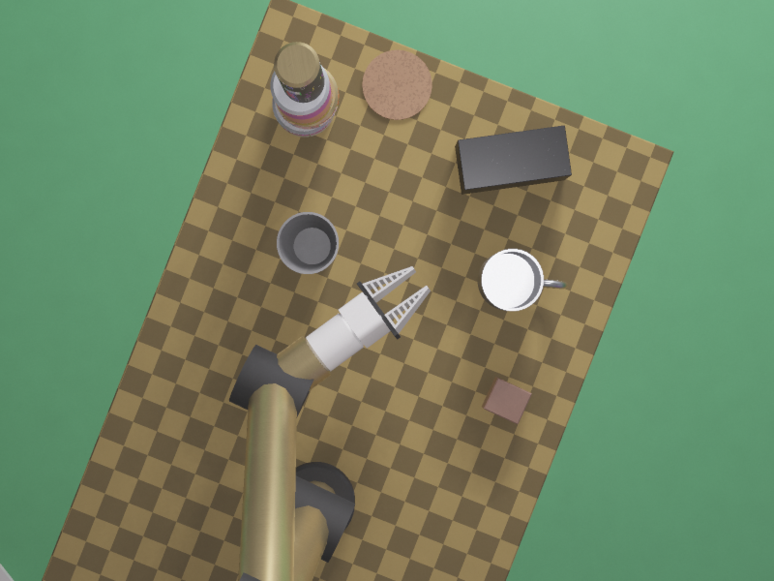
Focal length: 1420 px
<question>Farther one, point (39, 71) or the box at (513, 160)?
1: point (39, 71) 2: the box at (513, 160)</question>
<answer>1</answer>
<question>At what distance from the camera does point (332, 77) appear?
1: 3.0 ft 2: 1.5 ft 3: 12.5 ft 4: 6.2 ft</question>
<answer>4</answer>
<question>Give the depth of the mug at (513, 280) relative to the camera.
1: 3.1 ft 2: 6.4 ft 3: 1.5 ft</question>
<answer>2</answer>
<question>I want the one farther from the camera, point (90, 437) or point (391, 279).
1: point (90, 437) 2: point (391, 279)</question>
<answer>1</answer>
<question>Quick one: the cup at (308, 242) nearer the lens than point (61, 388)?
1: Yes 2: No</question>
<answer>1</answer>
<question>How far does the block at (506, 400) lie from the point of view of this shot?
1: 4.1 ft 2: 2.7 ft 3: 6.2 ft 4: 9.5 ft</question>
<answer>3</answer>
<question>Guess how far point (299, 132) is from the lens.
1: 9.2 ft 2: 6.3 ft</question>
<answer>2</answer>
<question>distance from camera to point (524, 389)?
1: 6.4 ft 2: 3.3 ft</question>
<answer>1</answer>
